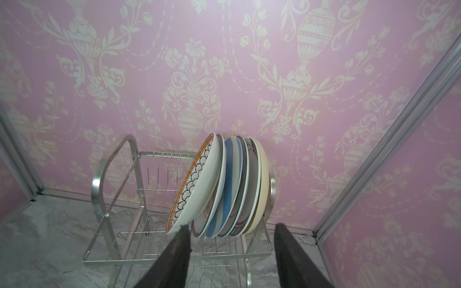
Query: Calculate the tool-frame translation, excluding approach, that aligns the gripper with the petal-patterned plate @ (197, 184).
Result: Left 4.8 cm, down 7.4 cm
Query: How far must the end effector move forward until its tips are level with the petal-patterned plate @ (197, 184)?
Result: 12.5 cm
